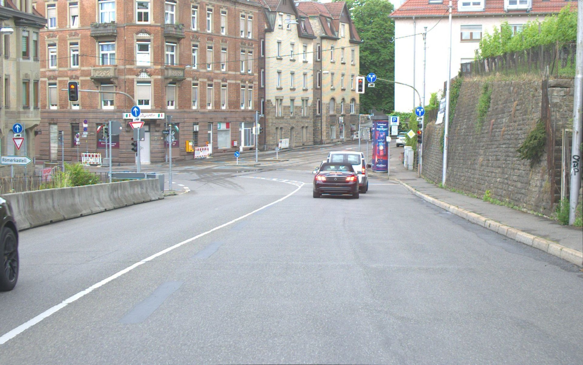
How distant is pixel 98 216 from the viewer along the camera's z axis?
87.3 feet

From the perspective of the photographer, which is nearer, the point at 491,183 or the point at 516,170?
the point at 516,170

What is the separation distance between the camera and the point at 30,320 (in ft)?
32.5

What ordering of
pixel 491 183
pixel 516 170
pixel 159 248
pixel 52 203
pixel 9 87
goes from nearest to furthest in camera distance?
pixel 159 248 → pixel 52 203 → pixel 516 170 → pixel 491 183 → pixel 9 87

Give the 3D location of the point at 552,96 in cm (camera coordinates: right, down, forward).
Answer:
(671, -208, 2652)

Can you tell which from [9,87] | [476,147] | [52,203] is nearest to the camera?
[52,203]

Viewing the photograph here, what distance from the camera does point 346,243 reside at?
59.9 feet

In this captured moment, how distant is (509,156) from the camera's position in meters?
32.8

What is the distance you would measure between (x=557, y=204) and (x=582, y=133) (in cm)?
275

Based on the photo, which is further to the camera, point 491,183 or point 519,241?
point 491,183

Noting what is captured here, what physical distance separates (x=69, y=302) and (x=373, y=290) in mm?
3438

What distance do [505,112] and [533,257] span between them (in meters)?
19.8

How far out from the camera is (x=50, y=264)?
14.9 m

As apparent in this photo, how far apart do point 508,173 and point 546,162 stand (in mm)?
6328

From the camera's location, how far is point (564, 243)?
1749 cm

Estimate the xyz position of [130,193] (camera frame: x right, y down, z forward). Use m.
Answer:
(-5.24, 0.47, 34.17)

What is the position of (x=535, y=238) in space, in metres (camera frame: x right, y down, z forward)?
(4.51, 1.09, 19.10)

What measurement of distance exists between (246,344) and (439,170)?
51.1m

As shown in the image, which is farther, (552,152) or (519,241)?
(552,152)

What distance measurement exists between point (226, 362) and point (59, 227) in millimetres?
15401

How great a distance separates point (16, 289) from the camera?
12193 mm

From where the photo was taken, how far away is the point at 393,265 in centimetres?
1502

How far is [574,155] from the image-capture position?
2273 cm
